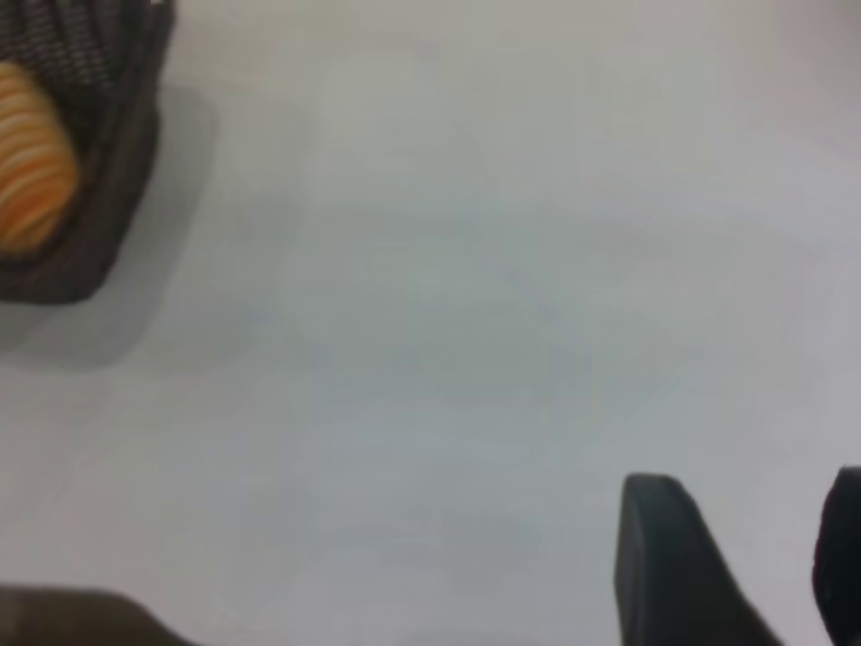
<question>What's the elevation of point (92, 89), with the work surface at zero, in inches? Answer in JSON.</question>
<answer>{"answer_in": 1.1}</answer>
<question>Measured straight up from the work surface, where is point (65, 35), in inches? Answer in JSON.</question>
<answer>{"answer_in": 2.2}</answer>
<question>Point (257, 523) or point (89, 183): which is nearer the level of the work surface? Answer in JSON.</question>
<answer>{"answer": "point (257, 523)"}</answer>
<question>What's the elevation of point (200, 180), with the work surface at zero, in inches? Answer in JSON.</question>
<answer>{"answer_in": 0.0}</answer>
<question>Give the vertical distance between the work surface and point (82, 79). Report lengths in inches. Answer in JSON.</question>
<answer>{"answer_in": 1.3}</answer>
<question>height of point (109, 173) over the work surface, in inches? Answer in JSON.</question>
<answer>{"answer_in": 3.4}</answer>
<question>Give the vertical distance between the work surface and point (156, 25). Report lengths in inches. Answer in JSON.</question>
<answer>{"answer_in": 4.0}</answer>
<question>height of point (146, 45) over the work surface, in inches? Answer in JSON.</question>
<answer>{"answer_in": 3.9}</answer>
